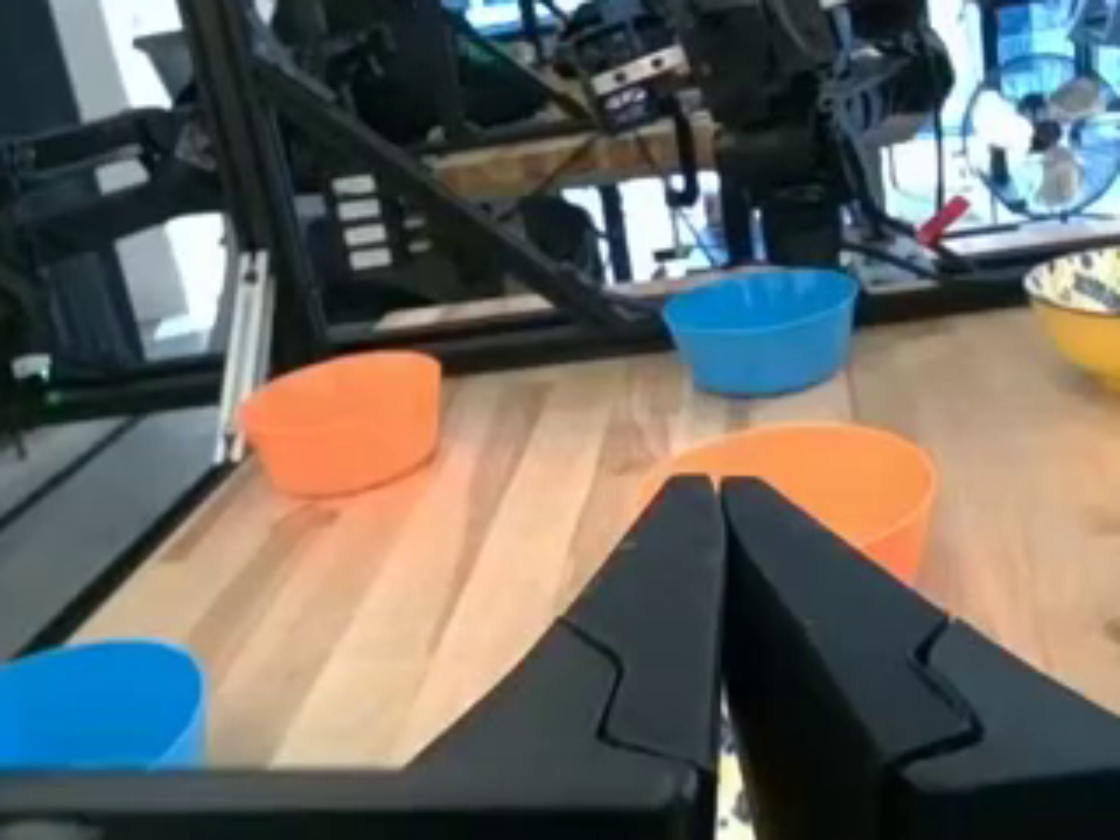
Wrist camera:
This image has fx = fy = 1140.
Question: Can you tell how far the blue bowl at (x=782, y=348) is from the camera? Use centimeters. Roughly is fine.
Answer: approx. 65 centimeters

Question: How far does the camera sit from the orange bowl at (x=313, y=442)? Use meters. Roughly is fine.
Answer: approx. 0.61 meters

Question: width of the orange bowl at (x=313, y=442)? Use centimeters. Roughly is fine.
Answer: approx. 10 centimeters

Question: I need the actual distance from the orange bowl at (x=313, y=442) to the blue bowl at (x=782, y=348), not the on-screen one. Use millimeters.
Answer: approx. 264 millimeters

